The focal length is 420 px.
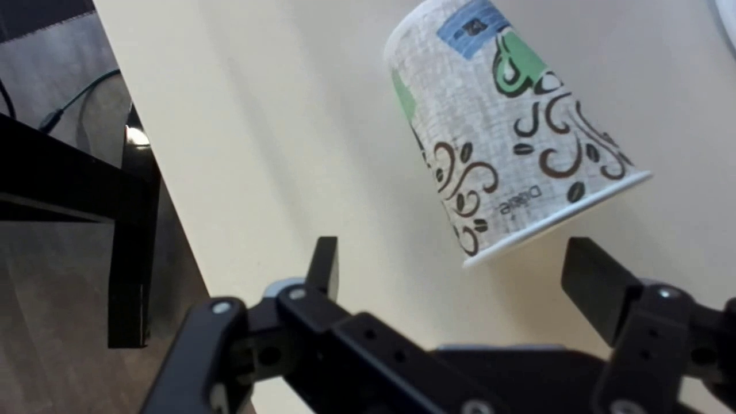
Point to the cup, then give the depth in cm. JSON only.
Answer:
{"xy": [506, 132], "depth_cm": 16.9}

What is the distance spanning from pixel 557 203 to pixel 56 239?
1.242 m

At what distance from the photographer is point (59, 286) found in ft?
3.408

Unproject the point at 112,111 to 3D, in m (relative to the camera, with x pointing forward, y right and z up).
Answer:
(1.099, -0.671, 0.252)

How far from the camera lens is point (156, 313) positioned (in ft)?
3.416

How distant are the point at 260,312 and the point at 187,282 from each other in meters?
1.044

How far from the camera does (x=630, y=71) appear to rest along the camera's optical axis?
0.256 meters

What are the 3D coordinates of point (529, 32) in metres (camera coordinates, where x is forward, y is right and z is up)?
(0.257, 0.097, 0.107)

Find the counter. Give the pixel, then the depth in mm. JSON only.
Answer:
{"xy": [230, 115], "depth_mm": 238}

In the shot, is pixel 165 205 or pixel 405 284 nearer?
pixel 405 284

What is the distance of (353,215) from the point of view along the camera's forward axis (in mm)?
233

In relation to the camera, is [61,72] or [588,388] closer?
[588,388]

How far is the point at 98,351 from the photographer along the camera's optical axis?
1.022 meters

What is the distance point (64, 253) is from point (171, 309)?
30.3 centimetres

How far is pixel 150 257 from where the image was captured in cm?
95.3

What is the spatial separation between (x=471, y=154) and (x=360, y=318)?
101mm

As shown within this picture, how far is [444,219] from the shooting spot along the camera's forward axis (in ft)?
0.774

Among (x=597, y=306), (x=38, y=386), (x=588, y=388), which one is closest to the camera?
(x=588, y=388)

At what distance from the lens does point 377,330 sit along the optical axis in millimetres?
93
